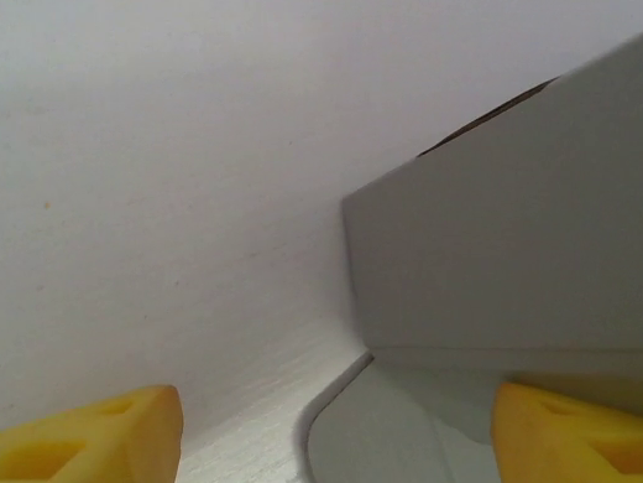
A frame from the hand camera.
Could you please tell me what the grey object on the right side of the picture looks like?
An open cardboard box
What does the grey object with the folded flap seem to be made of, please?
It seems to be made of thin cardboard.
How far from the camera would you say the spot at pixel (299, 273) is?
0.128 m
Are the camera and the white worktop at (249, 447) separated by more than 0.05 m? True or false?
true
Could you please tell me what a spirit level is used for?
A spirit level is used to check whether a surface is perfectly horizontal or vertical.
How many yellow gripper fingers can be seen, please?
Two yellow gripper fingers can be seen.
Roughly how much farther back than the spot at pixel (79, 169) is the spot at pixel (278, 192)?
0.022 m
